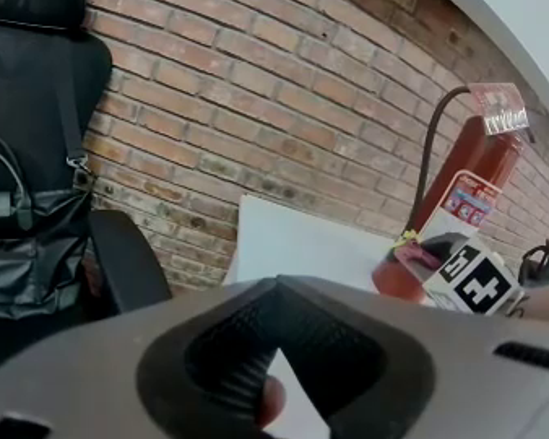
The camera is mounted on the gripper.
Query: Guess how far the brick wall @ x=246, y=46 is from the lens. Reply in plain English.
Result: From the viewpoint of this photo, the brick wall @ x=246, y=46 is 0.452 m away.
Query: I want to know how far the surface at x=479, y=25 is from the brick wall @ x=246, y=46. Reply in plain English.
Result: The surface at x=479, y=25 and the brick wall @ x=246, y=46 are 0.635 m apart.
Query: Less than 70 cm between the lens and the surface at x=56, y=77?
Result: Yes
